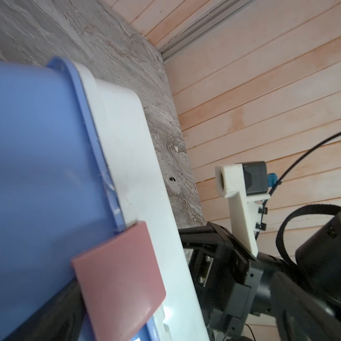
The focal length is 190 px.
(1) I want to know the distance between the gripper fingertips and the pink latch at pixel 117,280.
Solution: roughly 3.2 cm
